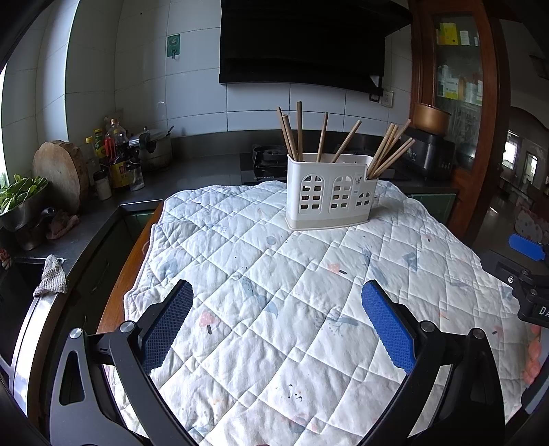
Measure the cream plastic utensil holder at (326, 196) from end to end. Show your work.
Physical size ≈ 16.0 cm
Opposite edges: (331, 228), (332, 153)
Size in pixels = √((332 − 331)² + (228 − 153)²) = 75 px
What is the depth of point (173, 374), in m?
0.177
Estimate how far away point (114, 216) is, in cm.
55.1
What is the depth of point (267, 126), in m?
1.062
